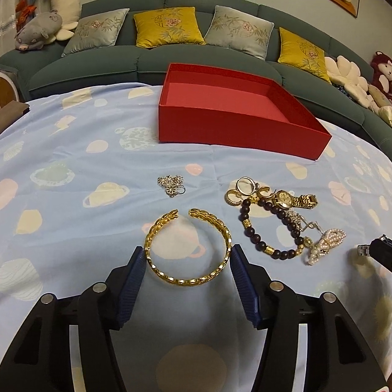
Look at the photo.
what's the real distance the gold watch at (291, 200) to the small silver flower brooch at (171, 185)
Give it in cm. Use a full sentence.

Taking depth into account, the gold watch at (291, 200) and the small silver flower brooch at (171, 185) are 12.6cm apart.

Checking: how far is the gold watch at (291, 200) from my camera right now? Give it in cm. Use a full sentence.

The gold watch at (291, 200) lies at roughly 18.3cm from the camera.

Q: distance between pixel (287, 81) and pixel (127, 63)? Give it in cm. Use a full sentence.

The distance from pixel (287, 81) to pixel (127, 63) is 77.5cm.

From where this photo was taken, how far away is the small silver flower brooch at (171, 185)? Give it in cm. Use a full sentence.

Relative to the camera, the small silver flower brooch at (171, 185) sits at a depth of 17.9cm.

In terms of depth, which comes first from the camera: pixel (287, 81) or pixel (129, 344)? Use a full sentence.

Measured from the camera, the closer of pixel (287, 81) and pixel (129, 344) is pixel (129, 344).

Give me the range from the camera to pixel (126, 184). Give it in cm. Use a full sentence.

Pixel (126, 184) lies at roughly 17.4cm from the camera.

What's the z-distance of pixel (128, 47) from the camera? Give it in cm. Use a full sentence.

The photo places pixel (128, 47) at a depth of 75.8cm.

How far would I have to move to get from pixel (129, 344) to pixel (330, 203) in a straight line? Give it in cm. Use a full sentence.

The vector from pixel (129, 344) to pixel (330, 203) has a length of 25.1cm.

